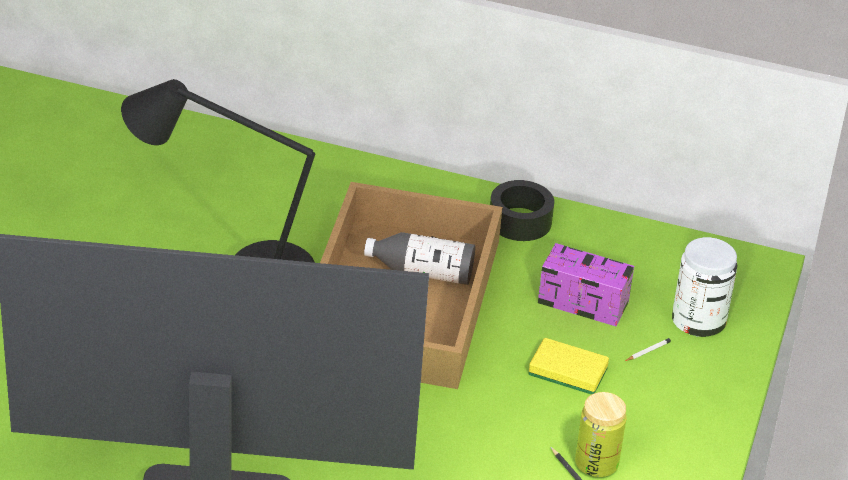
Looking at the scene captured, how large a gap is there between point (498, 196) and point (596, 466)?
2.086ft

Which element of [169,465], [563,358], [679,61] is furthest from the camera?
[679,61]

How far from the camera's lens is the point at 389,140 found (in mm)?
3914

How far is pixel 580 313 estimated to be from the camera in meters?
3.49

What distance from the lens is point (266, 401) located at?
2948mm

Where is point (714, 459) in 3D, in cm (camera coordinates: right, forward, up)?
(44.0, 325.0, -33.3)

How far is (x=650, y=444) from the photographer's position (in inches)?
128.64

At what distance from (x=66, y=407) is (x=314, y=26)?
3.529 ft

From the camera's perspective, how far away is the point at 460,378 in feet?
11.00

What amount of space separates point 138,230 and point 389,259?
1.425 feet

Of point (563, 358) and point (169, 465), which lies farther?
point (563, 358)

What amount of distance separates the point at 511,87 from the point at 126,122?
0.74 meters

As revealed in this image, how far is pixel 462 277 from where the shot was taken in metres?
3.50

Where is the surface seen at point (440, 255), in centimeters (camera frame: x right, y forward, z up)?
(2.7, 349.5, -2.5)

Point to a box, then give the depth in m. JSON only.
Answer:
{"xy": [585, 284], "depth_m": 3.451}

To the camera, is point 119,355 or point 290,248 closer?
point 119,355

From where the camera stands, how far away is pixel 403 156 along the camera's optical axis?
392.6 centimetres

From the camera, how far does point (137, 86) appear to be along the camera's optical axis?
13.189 ft

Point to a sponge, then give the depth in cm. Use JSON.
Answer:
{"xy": [568, 366], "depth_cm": 335.9}
